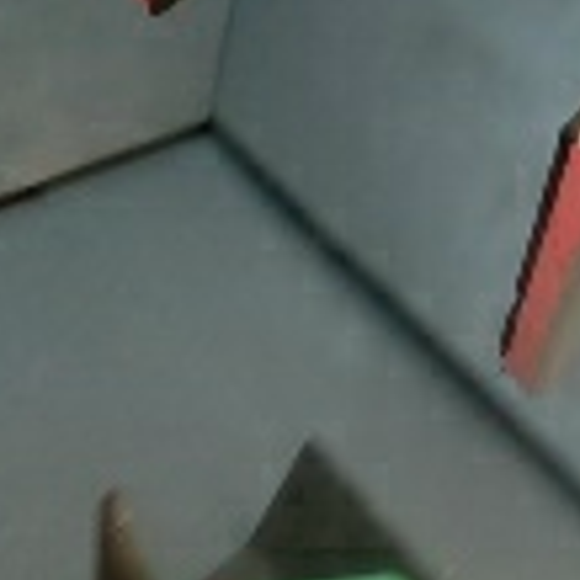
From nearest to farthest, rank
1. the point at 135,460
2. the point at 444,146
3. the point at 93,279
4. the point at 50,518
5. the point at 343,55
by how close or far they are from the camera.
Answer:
the point at 50,518 < the point at 135,460 < the point at 93,279 < the point at 444,146 < the point at 343,55

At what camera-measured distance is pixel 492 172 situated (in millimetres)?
448

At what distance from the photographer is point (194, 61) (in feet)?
1.707

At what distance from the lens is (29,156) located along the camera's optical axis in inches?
17.58

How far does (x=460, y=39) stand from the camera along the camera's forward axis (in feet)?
1.558

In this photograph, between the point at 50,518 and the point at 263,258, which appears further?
the point at 263,258

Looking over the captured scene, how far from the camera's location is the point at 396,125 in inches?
18.74

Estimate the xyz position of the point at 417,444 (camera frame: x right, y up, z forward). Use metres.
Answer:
(0.061, -0.055, 0.400)

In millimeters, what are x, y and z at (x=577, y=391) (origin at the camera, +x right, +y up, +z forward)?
(140, -37, 404)

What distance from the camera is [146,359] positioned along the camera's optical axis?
1.297 ft

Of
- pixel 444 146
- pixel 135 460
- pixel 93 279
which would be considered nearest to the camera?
pixel 135 460

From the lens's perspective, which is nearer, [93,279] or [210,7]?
[93,279]

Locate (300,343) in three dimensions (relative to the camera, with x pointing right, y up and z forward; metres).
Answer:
(0.005, -0.020, 0.427)

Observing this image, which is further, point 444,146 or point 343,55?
point 343,55

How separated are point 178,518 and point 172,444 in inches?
1.25

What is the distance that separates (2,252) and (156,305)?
8.1cm

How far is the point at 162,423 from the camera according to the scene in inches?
14.68

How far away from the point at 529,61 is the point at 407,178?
0.082m

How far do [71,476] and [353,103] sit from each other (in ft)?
0.785

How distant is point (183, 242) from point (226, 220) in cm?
3.3

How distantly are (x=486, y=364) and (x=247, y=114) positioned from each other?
0.192 meters

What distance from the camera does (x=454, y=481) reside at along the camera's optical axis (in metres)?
0.390

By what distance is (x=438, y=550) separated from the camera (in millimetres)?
361
